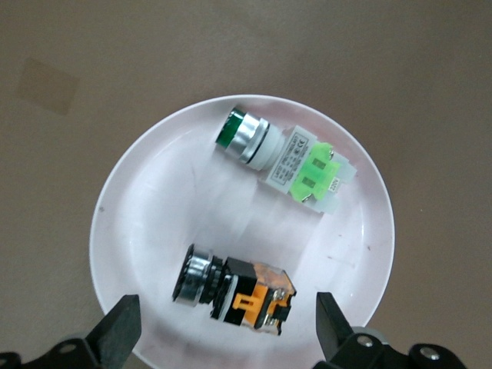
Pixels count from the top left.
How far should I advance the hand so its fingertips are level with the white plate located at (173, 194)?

2.6 centimeters

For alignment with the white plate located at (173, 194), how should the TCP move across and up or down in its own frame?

3.6 centimeters to the left, then 5.6 centimeters up

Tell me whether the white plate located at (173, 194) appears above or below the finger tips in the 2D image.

above

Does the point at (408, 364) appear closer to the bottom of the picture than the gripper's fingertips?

yes

